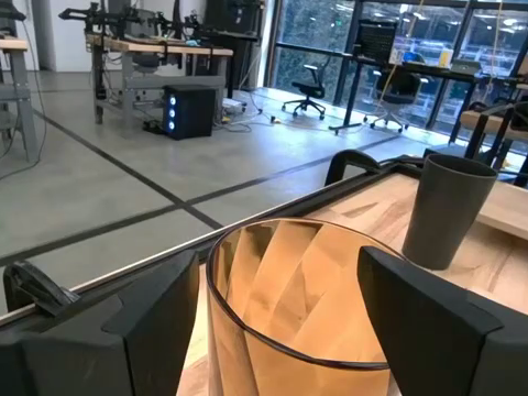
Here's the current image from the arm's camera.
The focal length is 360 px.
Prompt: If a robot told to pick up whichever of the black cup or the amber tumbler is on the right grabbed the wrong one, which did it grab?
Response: the amber tumbler

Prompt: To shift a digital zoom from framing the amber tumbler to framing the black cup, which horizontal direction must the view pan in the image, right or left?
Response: right

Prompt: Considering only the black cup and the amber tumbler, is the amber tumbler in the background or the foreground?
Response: the foreground

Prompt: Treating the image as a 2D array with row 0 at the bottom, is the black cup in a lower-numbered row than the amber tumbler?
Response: no

